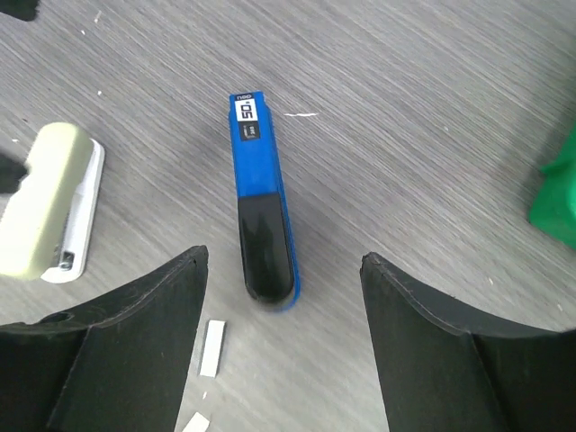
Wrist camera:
**Question:** How far do I need to slide sideways to line up with the stapler at pixel (47, 220)? Reply in plain English.
**Answer:** That's 142 millimeters to the left.

